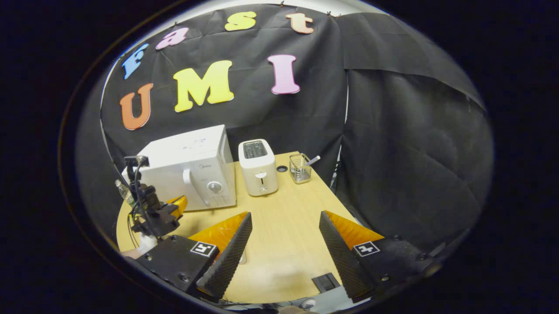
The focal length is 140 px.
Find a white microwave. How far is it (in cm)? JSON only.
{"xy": [191, 169], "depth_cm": 33.3}
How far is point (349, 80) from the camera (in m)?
0.690
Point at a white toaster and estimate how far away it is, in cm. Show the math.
Location: (257, 158)
Opposite edges: (241, 170), (275, 164)
Span in the image = sqrt((275 - 241)**2 + (170 - 164)**2) = 35 px
Real span ~ 11.7 cm
Distance = focal length * real span / span in the image = 140 * 11.7 / 35 = 46.8 cm
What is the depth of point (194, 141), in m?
0.430
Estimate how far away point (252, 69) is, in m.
0.605
